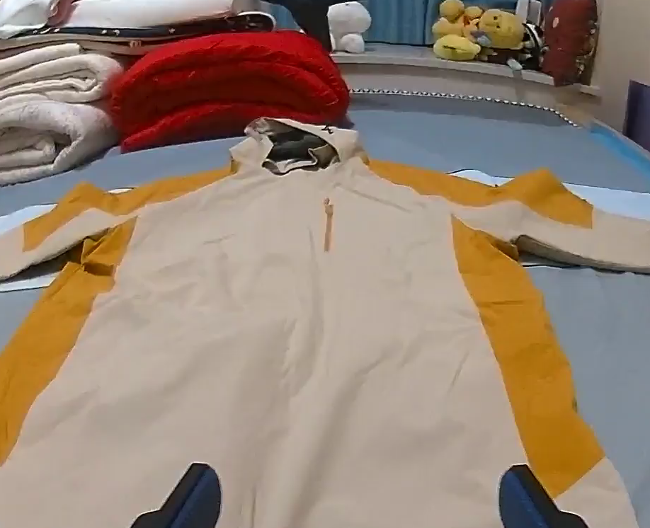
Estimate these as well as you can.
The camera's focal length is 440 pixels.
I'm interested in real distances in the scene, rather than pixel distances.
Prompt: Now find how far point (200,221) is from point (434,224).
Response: 33.7 centimeters

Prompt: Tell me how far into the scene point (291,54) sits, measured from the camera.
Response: 92.7 centimeters

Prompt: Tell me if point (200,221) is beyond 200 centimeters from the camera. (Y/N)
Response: N

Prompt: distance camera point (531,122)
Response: 126.0 centimeters

